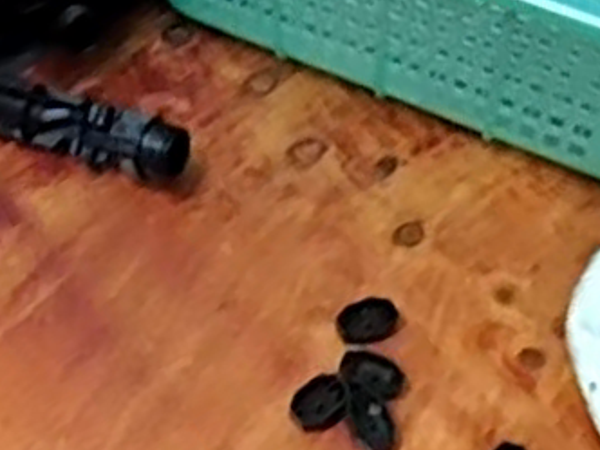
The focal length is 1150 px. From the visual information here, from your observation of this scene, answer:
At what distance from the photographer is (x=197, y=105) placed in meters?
0.486

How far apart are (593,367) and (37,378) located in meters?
0.190

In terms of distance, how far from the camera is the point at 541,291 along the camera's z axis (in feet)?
1.423

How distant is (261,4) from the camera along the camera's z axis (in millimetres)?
463

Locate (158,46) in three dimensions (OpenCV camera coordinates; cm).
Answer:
(-6.3, -8.0, 50.6)

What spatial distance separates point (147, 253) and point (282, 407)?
0.272ft

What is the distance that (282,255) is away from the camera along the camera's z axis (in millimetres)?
438

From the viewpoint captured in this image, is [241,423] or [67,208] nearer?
[241,423]

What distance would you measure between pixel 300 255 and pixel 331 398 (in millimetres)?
63

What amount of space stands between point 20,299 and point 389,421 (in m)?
0.142

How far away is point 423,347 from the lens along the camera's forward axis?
1.368ft

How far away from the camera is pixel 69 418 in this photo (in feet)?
1.292

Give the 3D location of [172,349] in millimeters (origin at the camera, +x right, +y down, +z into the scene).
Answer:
(-46, 45, 412)

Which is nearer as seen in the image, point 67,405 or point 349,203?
point 67,405

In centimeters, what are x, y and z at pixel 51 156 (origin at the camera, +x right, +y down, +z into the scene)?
(-10.2, -2.8, 46.3)

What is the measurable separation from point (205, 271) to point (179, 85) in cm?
10.0

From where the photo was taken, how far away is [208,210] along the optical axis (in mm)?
451

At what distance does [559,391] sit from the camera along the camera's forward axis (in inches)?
16.09

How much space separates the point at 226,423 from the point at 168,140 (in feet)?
0.371

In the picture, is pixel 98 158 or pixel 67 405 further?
pixel 98 158

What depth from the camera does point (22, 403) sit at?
1.300 feet
